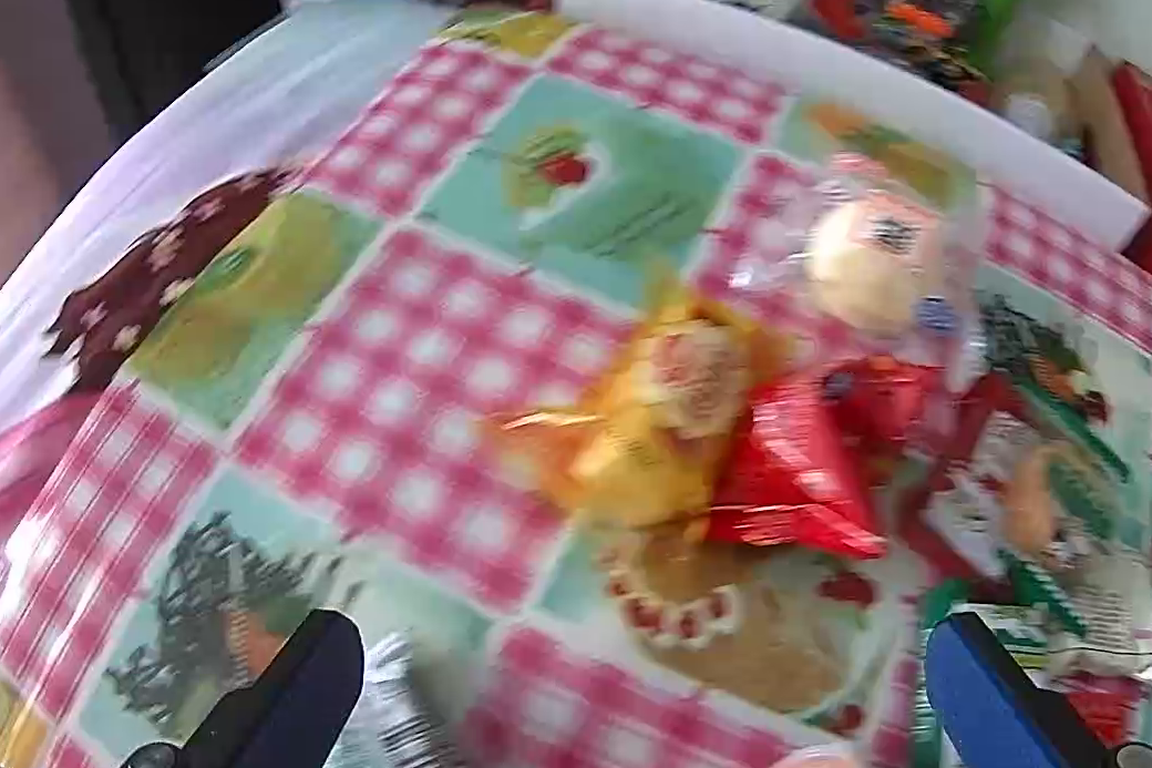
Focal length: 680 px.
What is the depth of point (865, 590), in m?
0.227
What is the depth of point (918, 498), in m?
0.228
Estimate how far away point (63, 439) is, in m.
0.209
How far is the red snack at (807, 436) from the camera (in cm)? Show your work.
Real size ≈ 5.0 cm
Endpoints: (795, 542), (815, 375)
Size in the image = sqrt((815 - 795)^2 + (542 - 375)^2) = 168 px
Distance from the camera = focal length * real size / size in the image = 680 * 5.0 / 168 = 20.2 cm
